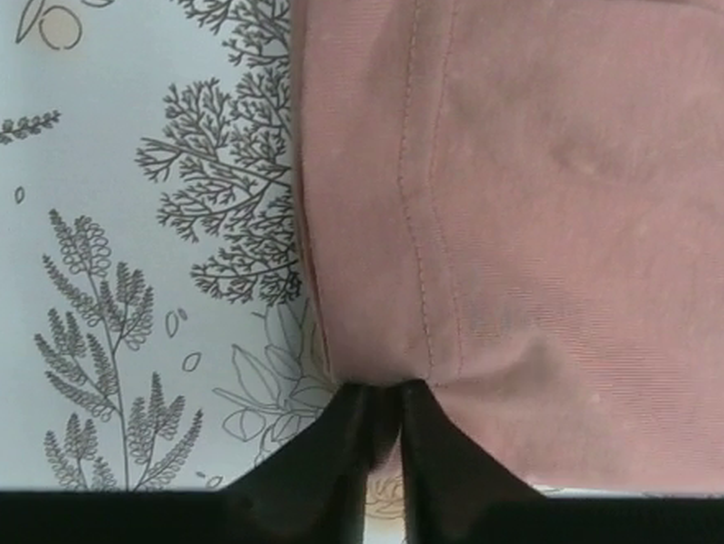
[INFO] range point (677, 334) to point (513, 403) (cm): 4.2
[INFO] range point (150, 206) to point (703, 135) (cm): 11.4
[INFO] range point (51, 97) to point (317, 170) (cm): 5.1
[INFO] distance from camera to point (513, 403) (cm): 15.2
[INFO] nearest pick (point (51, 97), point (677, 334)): point (51, 97)
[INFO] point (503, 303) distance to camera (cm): 14.3
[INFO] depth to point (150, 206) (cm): 13.3
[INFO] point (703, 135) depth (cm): 13.1
